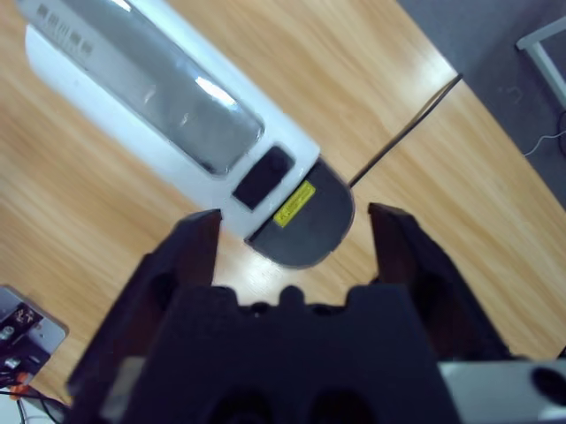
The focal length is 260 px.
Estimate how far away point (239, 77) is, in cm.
18.3
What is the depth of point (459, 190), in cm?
45.3
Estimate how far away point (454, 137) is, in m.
0.441
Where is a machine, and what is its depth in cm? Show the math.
Location: (159, 116)
Opposite edges: (146, 161), (228, 60)
Span in pixels = sqrt((228 - 146)^2 + (161 - 60)^2) = 130 px
Real span: about 9.1 cm
Depth = focal length * real span / span in pixels = 260 * 9.1 / 130 = 18.2 cm
